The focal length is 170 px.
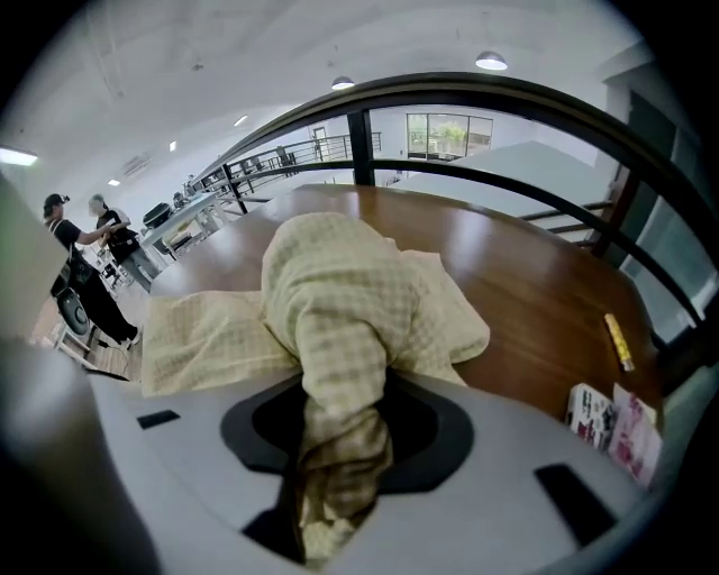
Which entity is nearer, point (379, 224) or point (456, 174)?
point (379, 224)

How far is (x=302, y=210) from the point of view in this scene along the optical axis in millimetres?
382

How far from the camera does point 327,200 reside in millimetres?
404

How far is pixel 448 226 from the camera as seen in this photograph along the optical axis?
25.7 centimetres

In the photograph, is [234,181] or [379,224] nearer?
[379,224]

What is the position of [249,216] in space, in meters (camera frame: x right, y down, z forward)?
(-0.291, -0.204, 0.431)

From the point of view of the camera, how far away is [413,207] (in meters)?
0.319

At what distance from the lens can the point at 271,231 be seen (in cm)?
33.0

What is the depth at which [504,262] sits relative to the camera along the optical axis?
187 mm

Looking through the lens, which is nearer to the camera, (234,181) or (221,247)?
(221,247)

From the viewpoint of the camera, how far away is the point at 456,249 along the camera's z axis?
0.215 m

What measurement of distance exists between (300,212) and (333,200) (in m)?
0.089

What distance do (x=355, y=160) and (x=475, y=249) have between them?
0.458m

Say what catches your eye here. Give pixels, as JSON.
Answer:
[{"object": "yellow cloth", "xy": [336, 281]}, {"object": "table", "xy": [527, 292]}]

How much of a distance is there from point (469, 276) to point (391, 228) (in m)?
0.144

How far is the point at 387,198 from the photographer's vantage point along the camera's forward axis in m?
0.364

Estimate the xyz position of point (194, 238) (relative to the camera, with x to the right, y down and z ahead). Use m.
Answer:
(-1.484, -0.457, 1.254)

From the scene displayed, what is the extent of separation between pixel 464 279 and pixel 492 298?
1.53 inches
